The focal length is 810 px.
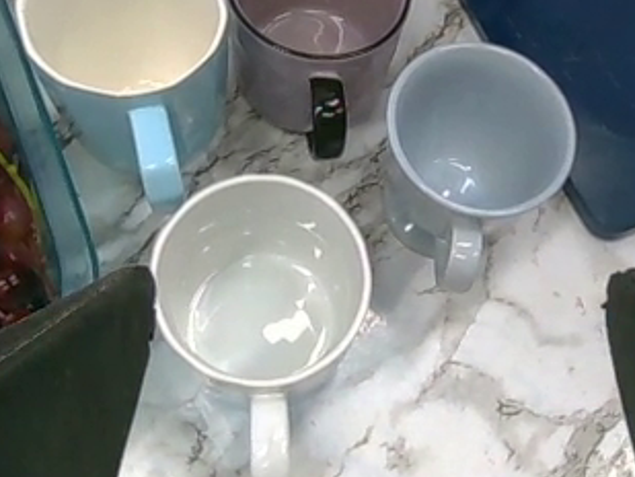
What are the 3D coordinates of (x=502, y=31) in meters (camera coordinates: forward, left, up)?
(0.477, -0.113, 0.126)

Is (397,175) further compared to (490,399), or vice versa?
(490,399)

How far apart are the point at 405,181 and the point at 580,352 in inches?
5.86

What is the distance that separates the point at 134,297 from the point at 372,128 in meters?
0.319

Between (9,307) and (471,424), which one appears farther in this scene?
(471,424)

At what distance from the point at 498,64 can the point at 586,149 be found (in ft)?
0.386

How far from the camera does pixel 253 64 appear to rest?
1.291 ft

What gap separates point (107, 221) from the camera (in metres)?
0.423

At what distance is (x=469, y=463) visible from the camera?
395 millimetres

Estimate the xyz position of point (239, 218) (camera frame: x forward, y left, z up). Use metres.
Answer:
(0.371, 0.034, 0.009)

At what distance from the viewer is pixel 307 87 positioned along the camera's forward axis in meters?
0.384

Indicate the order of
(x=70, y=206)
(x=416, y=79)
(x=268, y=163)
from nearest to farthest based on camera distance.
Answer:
1. (x=70, y=206)
2. (x=416, y=79)
3. (x=268, y=163)

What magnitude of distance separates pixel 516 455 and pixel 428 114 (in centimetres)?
17.4

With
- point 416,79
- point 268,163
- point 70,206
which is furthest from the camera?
point 268,163

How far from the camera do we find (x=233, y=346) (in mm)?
404

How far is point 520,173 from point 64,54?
0.211 metres

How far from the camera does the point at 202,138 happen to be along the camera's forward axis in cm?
39.7

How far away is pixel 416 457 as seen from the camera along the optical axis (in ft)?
1.293

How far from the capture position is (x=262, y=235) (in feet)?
1.296

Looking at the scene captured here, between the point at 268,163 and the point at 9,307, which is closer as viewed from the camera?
the point at 9,307

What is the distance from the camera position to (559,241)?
1.431 feet

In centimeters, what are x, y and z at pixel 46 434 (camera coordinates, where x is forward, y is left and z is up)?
(11.4, 3.6, -2.6)

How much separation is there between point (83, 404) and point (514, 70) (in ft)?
0.947
